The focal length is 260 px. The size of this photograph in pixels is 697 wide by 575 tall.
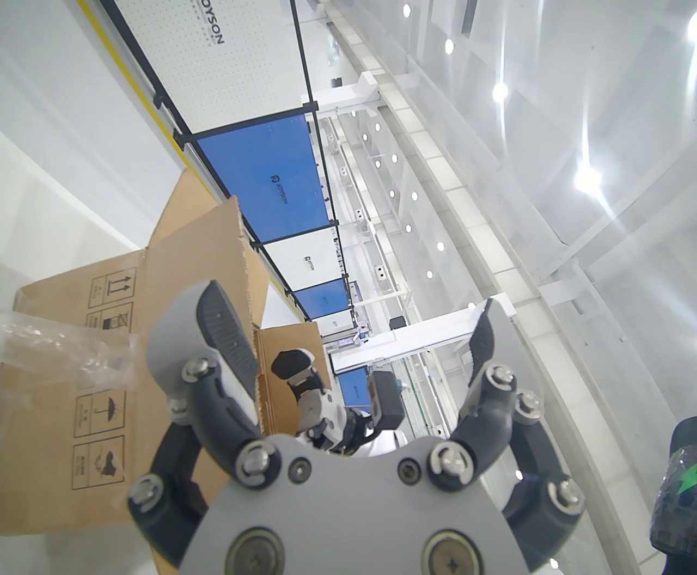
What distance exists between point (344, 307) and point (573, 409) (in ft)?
13.740

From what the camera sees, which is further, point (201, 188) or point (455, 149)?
point (455, 149)

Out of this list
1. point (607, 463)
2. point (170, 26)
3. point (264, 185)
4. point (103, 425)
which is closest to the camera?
point (103, 425)

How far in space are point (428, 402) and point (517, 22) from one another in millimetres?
8084

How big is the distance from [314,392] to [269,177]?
101.78 inches

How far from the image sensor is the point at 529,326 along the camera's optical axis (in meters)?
4.526

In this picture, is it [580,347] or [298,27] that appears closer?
[298,27]

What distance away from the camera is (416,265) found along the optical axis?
7.677 meters

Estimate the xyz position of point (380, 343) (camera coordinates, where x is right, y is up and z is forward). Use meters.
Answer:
(0.582, -1.305, 6.032)

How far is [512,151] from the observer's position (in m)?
4.516

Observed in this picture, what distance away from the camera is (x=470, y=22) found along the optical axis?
4.285 metres

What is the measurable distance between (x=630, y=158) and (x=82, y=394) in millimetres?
4853

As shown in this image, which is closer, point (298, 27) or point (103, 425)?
point (103, 425)

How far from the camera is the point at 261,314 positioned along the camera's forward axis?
538mm

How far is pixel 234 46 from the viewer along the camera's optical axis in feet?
5.227

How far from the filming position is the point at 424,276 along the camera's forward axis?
298.55 inches

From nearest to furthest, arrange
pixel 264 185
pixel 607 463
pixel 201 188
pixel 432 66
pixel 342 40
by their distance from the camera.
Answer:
pixel 201 188
pixel 264 185
pixel 607 463
pixel 432 66
pixel 342 40

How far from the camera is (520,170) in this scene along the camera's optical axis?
176.15 inches

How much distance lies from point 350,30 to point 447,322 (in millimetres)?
8964

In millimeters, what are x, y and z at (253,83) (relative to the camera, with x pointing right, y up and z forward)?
(-744, 1472, 1805)

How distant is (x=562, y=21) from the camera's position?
119.40 inches

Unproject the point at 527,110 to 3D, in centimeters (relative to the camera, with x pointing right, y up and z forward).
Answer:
(277.6, 286.8, 401.3)

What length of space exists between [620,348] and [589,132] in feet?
10.281
